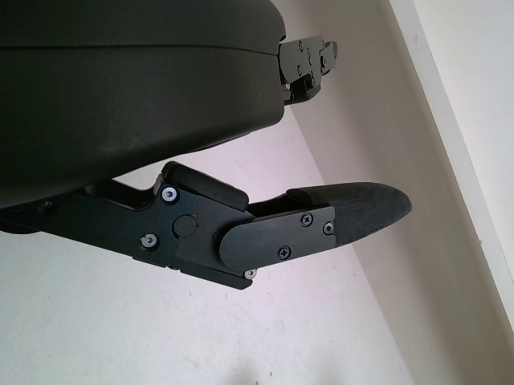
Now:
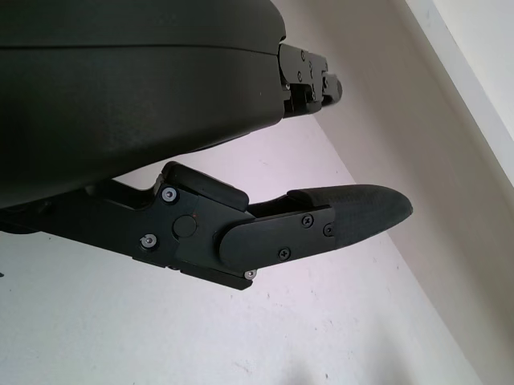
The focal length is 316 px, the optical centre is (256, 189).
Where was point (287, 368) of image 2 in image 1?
[234, 365]
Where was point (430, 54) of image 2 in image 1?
[413, 76]
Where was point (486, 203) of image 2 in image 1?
[443, 223]
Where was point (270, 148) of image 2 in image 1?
[247, 150]
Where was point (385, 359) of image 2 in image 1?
[328, 361]
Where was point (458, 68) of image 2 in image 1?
[436, 93]
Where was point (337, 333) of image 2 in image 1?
[287, 334]
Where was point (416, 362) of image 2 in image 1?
[358, 364]
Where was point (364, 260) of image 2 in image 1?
[323, 266]
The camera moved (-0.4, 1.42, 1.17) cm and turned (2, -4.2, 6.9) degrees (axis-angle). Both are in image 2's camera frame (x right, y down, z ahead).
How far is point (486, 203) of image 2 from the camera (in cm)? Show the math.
In image 1: (443, 223)
Lens distortion: small
Corrected for the turn = (443, 223) rotated by (-2, 4.2, -6.9) degrees = (480, 211)
Disparity in y = 211 - 203 = 8 px, too small to triangulate
Estimated depth: about 59.0 cm
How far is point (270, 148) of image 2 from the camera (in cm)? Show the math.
In image 1: (247, 150)
Lens distortion: small
Corrected for the turn = (247, 150) rotated by (-2, 4.2, -6.9) degrees = (266, 161)
Disparity in y = 161 - 148 = 13 px
Pixels from centre = 161 - 189 = -28 px
Depth = (focal length * move down - pixels from centre * move ahead) / disparity = (316 * 1.42 - (-28) * 1.17) / 13 = (448.72 - (-32.76)) / 13 = 481.48 / 13 = 37.0 cm
